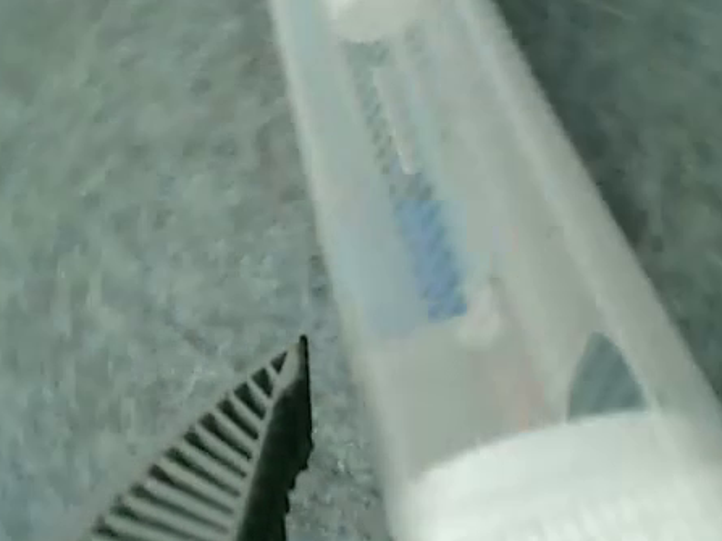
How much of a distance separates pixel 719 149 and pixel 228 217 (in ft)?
0.559

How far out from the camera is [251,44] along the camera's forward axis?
0.855ft

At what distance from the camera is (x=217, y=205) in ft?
0.850

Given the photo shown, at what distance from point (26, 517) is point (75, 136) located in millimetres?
137

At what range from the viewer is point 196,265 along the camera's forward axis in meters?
0.260

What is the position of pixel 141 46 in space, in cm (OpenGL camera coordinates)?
(-7.9, 8.0, -26.7)

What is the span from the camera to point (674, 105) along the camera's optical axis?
24.3 cm

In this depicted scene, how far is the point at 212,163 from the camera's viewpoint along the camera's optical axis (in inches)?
10.21

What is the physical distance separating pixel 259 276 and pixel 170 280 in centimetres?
3.2

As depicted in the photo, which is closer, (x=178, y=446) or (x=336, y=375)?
(x=178, y=446)

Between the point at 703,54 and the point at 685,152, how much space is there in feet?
0.109

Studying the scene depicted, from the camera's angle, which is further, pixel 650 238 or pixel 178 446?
pixel 650 238

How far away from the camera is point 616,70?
24.2 centimetres

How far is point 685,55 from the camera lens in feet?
0.797

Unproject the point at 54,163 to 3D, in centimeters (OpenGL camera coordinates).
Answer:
(-11.0, 3.8, -26.6)

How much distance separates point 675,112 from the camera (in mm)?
244
